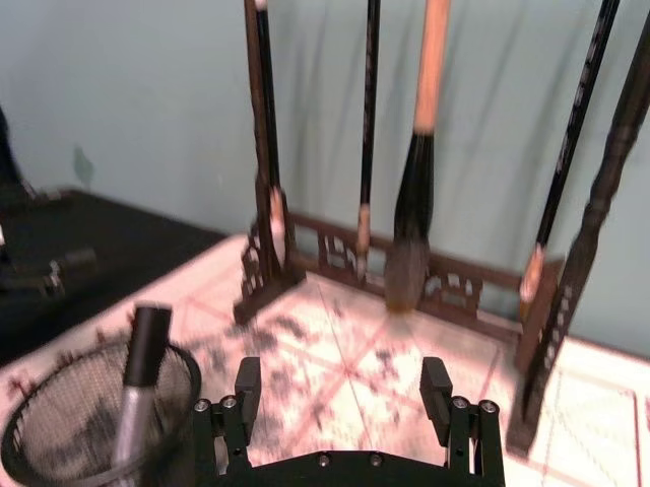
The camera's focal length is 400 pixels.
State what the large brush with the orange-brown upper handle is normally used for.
Calligraphy or ink painting
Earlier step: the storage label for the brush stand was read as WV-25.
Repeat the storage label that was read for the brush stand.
The storage label for the brush stand was WV-25.
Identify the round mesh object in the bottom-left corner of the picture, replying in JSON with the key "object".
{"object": "black wire-mesh pen holder"}
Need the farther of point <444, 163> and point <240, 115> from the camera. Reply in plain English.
I'd go with point <240, 115>.
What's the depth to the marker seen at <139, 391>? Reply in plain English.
That's 8.3 inches.
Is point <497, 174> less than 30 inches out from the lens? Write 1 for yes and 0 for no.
1
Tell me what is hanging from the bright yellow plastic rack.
Brushes, but the rack is dark brown.
